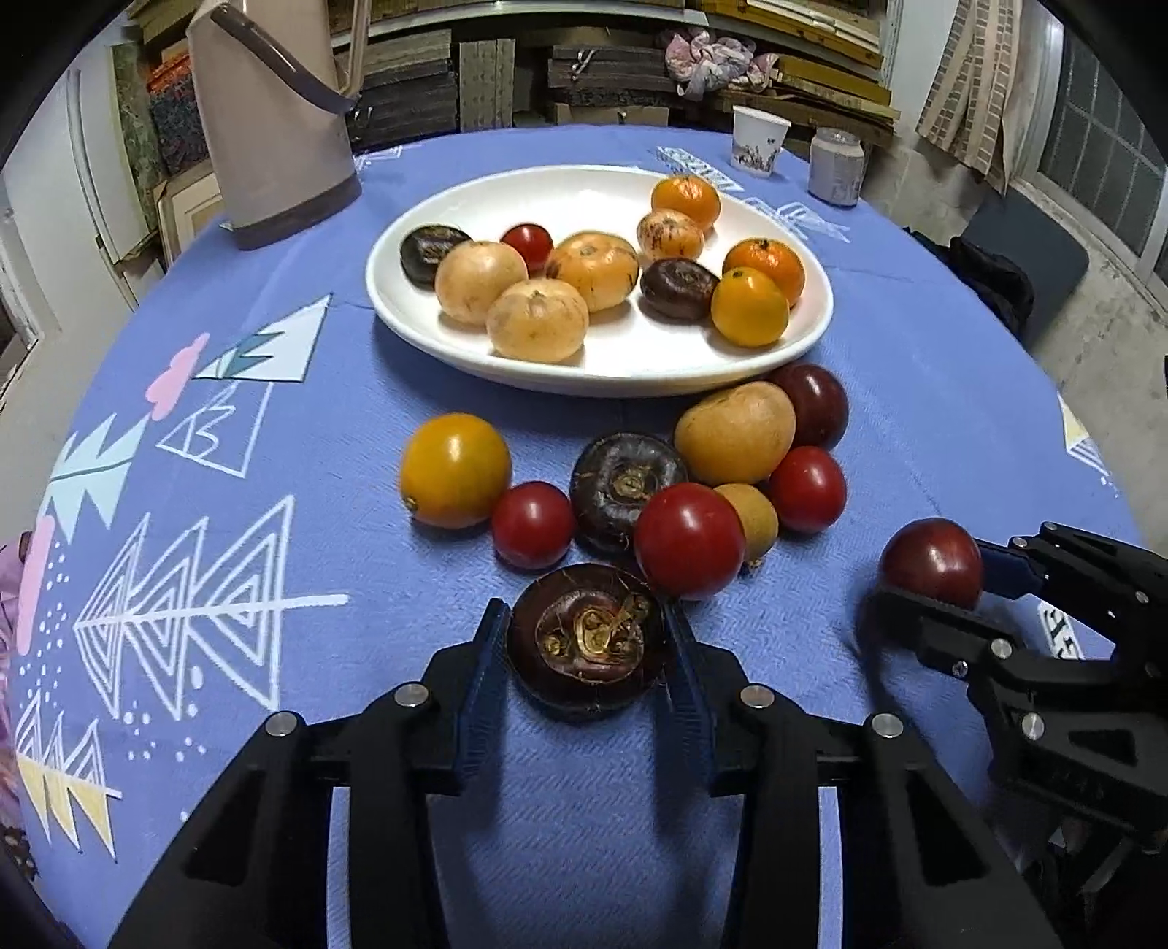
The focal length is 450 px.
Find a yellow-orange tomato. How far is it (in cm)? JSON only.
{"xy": [455, 469], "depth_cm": 13.3}
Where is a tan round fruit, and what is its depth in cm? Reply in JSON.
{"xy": [734, 433], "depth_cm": 14.0}
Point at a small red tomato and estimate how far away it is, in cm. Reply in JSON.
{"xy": [531, 524], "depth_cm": 13.4}
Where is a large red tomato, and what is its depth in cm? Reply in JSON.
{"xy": [688, 539], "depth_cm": 10.9}
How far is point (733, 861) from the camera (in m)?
0.10
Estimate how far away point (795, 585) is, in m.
0.15
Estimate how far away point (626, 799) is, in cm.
10.8
